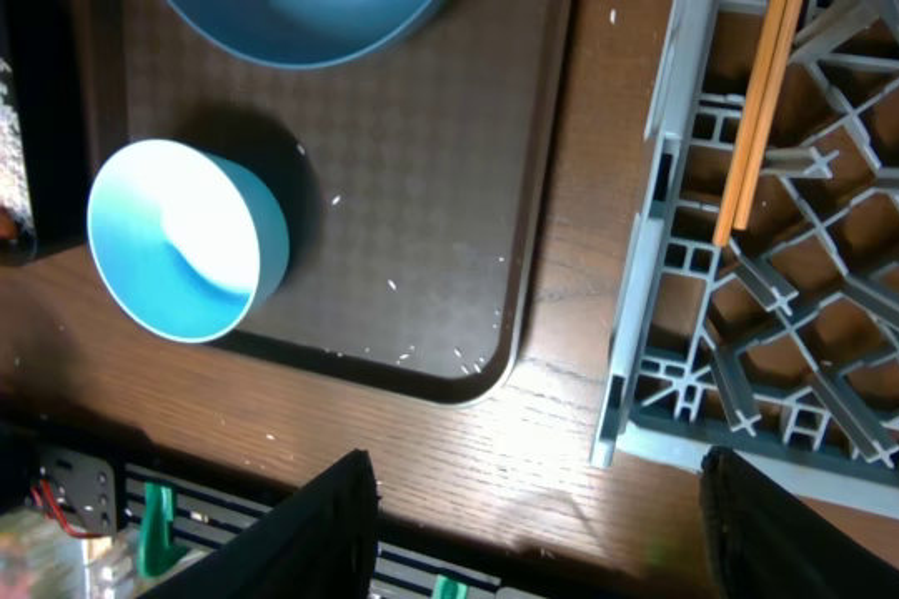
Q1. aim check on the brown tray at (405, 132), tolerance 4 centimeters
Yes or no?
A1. No

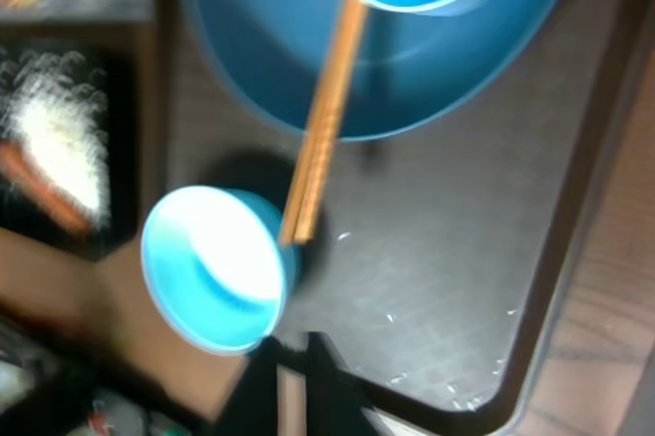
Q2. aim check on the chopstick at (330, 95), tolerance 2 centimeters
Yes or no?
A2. No

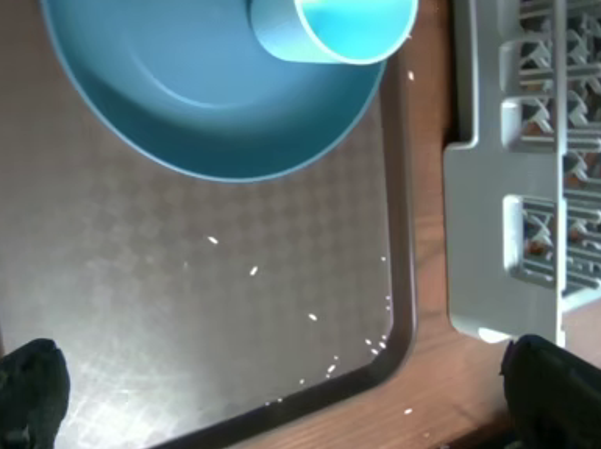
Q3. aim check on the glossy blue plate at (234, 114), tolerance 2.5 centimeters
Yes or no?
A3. No

